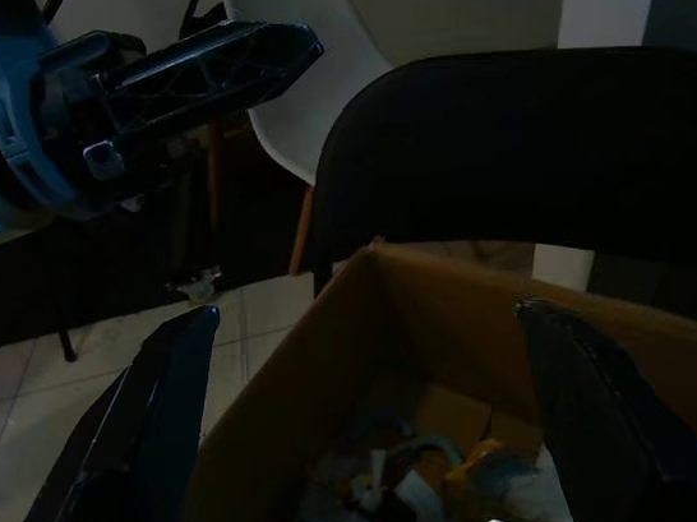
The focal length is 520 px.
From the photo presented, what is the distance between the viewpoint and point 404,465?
49.0 cm

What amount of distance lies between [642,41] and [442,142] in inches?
9.72

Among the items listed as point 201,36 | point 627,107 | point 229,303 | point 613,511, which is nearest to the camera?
point 613,511

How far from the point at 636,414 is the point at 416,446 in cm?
46.1

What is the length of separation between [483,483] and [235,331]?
875 millimetres

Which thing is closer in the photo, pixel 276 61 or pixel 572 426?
pixel 572 426

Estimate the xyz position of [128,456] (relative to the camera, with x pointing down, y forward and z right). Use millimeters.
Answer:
(25, 66, -29)

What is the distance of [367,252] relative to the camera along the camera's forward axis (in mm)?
487

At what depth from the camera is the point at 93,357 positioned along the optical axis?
3.887 ft

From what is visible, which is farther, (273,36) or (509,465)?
(509,465)

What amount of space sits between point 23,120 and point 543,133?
0.413 meters

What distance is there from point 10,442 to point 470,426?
989 millimetres

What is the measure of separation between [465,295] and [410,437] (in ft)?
0.522

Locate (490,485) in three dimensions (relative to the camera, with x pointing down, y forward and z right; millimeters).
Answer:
(158, 374, 100)

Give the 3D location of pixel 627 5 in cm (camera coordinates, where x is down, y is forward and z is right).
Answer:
(-26.5, 53.9, 28.9)

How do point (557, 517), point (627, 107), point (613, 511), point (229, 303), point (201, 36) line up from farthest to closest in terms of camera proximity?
point (229, 303) → point (627, 107) → point (557, 517) → point (201, 36) → point (613, 511)

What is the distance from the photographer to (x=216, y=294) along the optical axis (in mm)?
1287

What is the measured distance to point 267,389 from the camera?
41.3 cm

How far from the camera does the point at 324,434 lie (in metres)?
0.514

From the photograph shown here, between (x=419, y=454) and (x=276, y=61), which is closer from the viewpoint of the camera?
(x=276, y=61)

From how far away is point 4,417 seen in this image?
1.091m

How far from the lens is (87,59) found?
6.46 inches

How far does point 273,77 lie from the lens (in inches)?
6.30
